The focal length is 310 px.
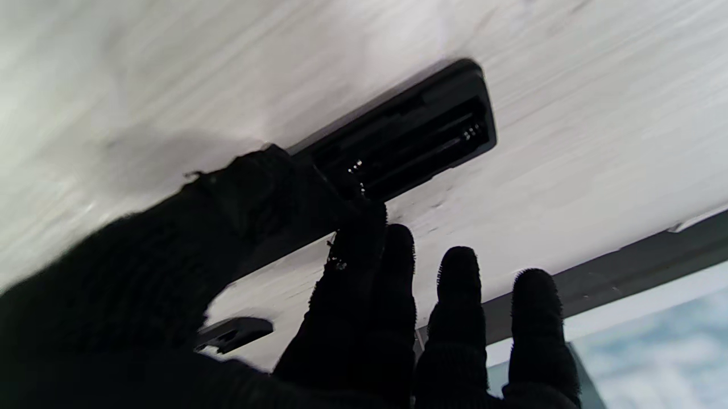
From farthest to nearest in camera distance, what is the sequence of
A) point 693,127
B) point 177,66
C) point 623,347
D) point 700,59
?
1. point 623,347
2. point 693,127
3. point 700,59
4. point 177,66

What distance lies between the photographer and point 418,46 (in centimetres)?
8.1

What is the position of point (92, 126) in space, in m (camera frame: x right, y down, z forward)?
(-0.066, -0.020, 0.075)

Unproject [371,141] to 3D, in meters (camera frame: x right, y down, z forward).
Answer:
(0.003, -0.022, 0.103)

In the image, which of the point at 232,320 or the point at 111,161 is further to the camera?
the point at 232,320

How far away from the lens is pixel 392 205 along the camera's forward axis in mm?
146

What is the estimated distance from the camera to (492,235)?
0.214 metres

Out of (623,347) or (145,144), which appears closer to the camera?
(145,144)

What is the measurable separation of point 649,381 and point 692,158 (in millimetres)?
336

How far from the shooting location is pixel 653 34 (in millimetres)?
100

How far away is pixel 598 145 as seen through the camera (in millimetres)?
151

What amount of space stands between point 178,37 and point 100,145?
0.038 metres

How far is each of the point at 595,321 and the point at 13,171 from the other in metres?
0.561

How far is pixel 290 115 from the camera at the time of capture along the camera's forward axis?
8.8 cm

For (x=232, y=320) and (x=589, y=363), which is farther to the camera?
(x=589, y=363)

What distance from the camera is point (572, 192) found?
0.191m

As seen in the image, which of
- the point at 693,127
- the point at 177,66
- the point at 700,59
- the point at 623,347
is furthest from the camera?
the point at 623,347

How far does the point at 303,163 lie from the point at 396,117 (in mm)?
34

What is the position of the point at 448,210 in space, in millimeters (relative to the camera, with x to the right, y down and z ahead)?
(45, 2, 164)

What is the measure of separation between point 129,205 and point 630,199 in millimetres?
307

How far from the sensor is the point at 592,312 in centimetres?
42.7

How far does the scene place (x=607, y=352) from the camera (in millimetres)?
406

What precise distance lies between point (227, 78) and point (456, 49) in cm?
6.0
